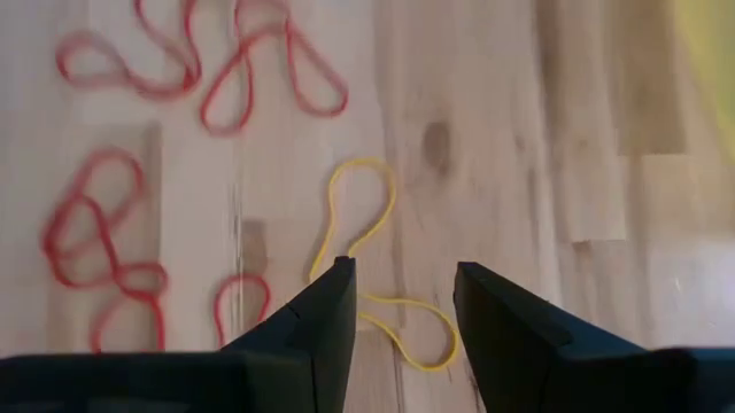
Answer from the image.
Input: Along the approach direction, how far must the gripper still advance to reach the shallow translucent yellow plastic bin @ (x=710, y=40)?
Output: 15.4 centimetres.
Input: Please report the left/right offset of the shallow translucent yellow plastic bin @ (x=710, y=40) from the gripper.
Output: 19.5 centimetres to the right.
Input: up or down, end-effector frame, gripper line to the shallow translucent yellow plastic bin @ (x=710, y=40), how far
Output: 7.2 centimetres up.
